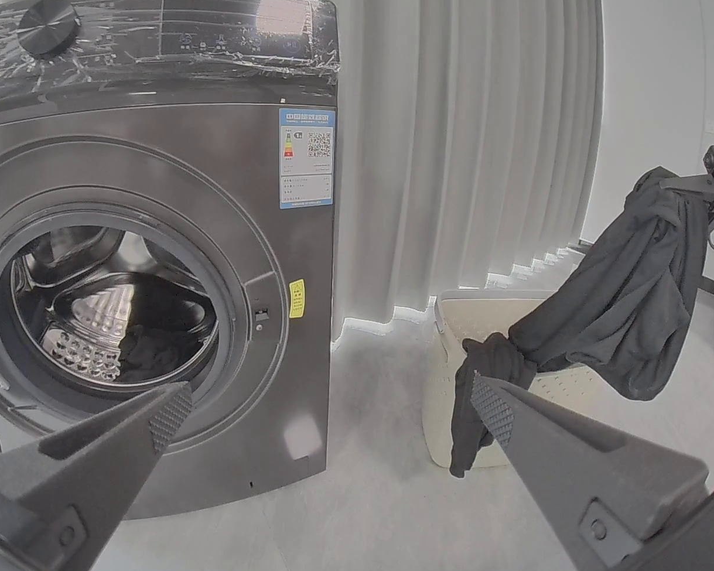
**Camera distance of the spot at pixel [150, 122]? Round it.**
Around 21 cm.

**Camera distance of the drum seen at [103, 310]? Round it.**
Around 51 cm.

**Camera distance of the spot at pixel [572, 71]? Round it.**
Around 120 cm.

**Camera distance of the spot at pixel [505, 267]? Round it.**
Around 151 cm.

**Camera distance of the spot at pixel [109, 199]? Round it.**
Around 23 cm.

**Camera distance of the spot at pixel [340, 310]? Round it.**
Around 104 cm.

